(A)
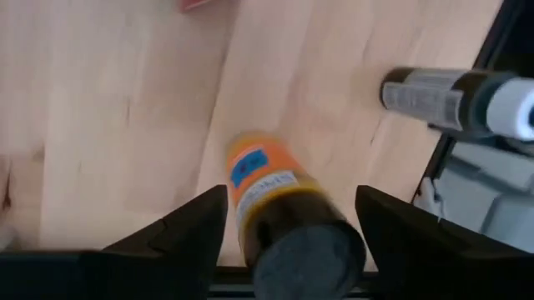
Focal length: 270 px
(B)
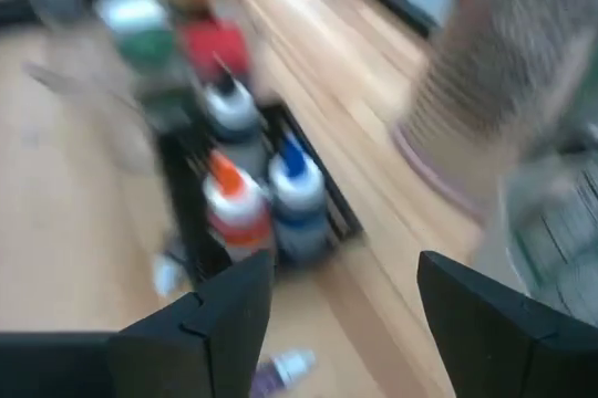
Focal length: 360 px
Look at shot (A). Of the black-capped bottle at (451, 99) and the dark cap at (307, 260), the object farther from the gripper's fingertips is the black-capped bottle.
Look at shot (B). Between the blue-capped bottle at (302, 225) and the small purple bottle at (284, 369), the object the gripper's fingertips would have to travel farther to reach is the small purple bottle.
